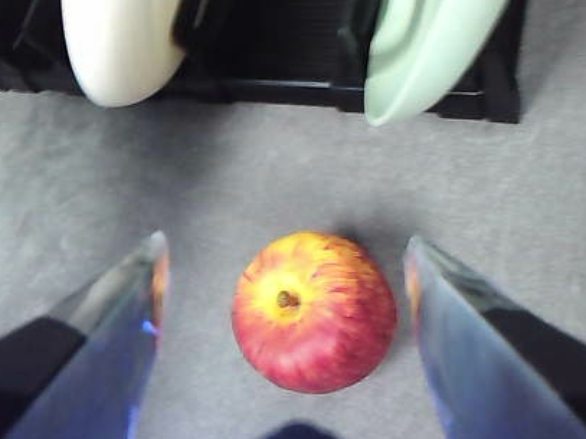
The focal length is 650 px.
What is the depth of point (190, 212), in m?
0.396
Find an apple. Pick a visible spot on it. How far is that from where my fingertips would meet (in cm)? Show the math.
Where the fingertips would meet: pixel (288, 257), depth ≈ 13.4 cm
Apple: pixel (314, 307), depth ≈ 27.7 cm
Forward = object depth − fingertip depth = 27.7 − 13.4 = 14.3 cm
Right of the fingertips ≈ 1.1 cm
Down from the fingertips ≈ 4.9 cm
Distance = √(forward² + right² + down²) = √(14.3² + 1.1² + 4.9²) = 15.2 cm
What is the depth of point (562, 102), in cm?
33.0
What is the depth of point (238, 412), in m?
0.340
